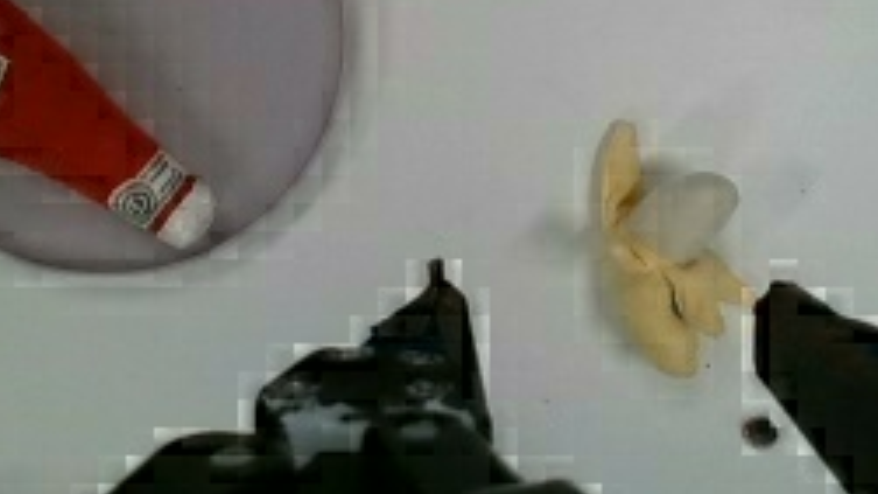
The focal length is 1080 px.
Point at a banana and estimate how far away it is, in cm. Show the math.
Pixel: (662, 261)
Opposite edges: (596, 255), (710, 242)
Size in pixels = sqrt((710 - 596)**2 + (255 - 242)**2) = 115 px
Physical size ~ 5.7 cm
Distance from the camera = focal length * physical size / size in pixels = 1080 * 5.7 / 115 = 53.5 cm
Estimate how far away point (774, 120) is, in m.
0.55
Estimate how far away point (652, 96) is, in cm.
55.2
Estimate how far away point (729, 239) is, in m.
0.55
